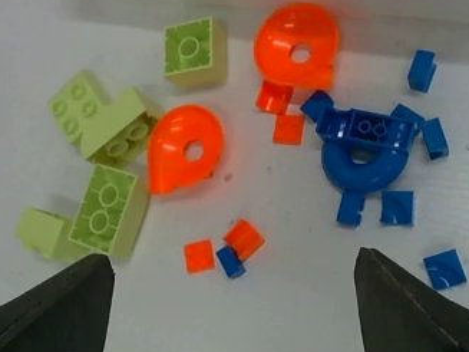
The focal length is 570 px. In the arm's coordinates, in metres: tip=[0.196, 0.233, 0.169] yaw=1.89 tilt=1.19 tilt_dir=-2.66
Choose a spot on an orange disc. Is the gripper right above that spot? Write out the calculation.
Orange disc: pixel (296, 49)
Where the gripper would land: (354, 308)
Gap right in the picture ≈ -0.023 m
Gap up in the picture ≈ 0.144 m
Picture right, in the arm's axes = (cos(yaw), sin(yaw)) = (cos(1.89), sin(1.89)) = (-0.314, 0.949)
Picture up, in the arm's axes = (-sin(yaw), cos(yaw)) = (-0.949, -0.314)
Move = gap right × picture right + gap up × picture up = -0.023 × (-0.314, 0.949) + 0.144 × (-0.949, -0.314) = (-0.129, -0.067) m
New position = tip + move = (0.196, 0.233) + (-0.129, -0.067) = (0.067, 0.166) m
Length of the move = √((-0.129)² + (-0.067)²) = 0.145 m
Lined up (within 0.02 m)? 0.145 ≥ 0.02, so no
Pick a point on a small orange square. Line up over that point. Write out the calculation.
Small orange square: pixel (200, 252)
Where the gripper would land: (354, 308)
Gap right in the picture ≈ -0.084 m
Gap up in the picture ≈ 0.034 m
Picture right, in the arm's axes = (cos(yaw), sin(yaw)) = (cos(1.89), sin(1.89)) = (-0.314, 0.949)
Picture up, in the arm's axes = (-sin(yaw), cos(yaw)) = (-0.949, -0.314)
Move = gap right × picture right + gap up × picture up = -0.084 × (-0.314, 0.949) + 0.034 × (-0.949, -0.314) = (-0.006, -0.090) m
New position = tip + move = (0.196, 0.233) + (-0.006, -0.090) = (0.190, 0.143) m
Length of the move = √((-0.006)² + (-0.090)²) = 0.090 m
Lined up before moving (within 0.02 m)? 0.090 ≥ 0.02, so no
